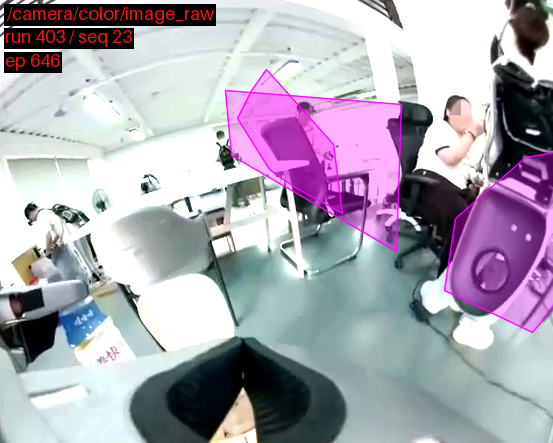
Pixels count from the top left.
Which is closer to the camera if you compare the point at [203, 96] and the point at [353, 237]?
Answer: point at [353, 237]
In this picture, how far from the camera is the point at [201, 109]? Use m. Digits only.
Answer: 4.66
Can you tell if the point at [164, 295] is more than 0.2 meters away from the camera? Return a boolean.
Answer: True
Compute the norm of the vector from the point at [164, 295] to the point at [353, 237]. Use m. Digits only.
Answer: 1.66
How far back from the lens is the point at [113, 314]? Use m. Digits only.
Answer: 0.96
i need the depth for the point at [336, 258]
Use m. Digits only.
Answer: 1.36
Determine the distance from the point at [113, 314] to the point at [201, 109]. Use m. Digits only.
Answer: 5.63
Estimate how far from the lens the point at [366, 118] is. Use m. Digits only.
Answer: 5.53
